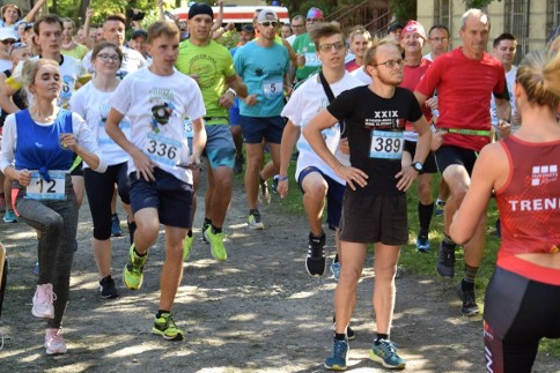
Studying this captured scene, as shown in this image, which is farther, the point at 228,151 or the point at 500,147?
the point at 228,151

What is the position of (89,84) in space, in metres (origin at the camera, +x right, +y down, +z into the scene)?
(-1.62, -0.87, 9.61)

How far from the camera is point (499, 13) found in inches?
1047

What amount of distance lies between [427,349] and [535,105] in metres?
3.36

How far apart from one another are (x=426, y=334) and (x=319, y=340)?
77cm

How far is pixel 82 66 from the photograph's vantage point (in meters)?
11.5

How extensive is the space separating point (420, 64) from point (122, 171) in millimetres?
3524

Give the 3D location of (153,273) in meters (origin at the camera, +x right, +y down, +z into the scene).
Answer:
(-1.14, 0.78, 10.12)

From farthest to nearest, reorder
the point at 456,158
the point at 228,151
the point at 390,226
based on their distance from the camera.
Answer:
the point at 228,151
the point at 456,158
the point at 390,226

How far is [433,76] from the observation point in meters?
8.82

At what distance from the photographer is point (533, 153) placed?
4435 millimetres

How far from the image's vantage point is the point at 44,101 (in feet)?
25.3

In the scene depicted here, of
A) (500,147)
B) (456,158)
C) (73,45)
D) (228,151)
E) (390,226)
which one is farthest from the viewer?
(73,45)

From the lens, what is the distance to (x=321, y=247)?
29.5 feet

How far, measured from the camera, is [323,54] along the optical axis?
8.66m

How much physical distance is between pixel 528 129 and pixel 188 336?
13.3 feet

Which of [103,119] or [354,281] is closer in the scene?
[354,281]

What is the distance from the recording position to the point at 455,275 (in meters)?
9.72

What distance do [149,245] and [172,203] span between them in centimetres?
41

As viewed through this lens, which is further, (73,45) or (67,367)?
(73,45)

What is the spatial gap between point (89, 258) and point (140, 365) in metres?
3.79

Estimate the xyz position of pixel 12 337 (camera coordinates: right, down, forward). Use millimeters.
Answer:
(-1876, 1062, 7936)

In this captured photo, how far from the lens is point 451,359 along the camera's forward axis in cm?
729
